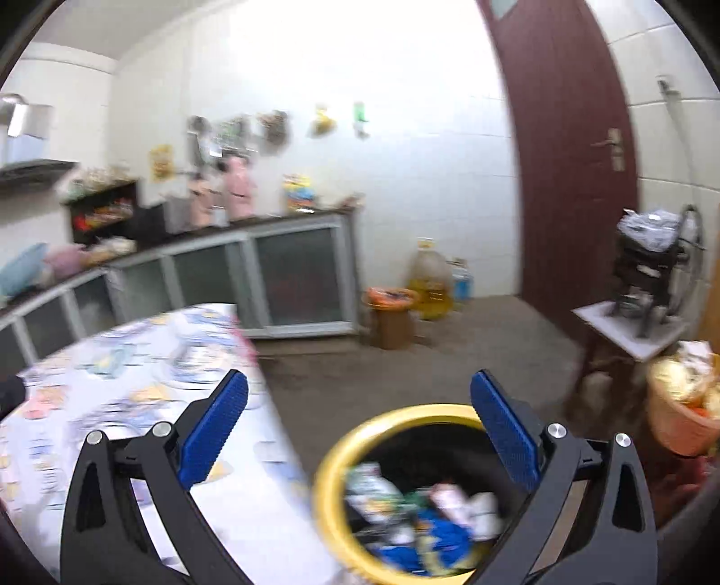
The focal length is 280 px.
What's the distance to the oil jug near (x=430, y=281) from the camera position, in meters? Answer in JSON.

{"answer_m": 1.674}

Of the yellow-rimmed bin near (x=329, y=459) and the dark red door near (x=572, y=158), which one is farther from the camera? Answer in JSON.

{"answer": "dark red door"}

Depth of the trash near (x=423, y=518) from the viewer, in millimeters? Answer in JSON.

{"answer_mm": 325}

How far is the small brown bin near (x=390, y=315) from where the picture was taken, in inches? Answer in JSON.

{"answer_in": 54.5}

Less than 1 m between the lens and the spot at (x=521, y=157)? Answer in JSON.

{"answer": false}

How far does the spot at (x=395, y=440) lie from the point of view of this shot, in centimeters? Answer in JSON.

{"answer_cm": 35.4}

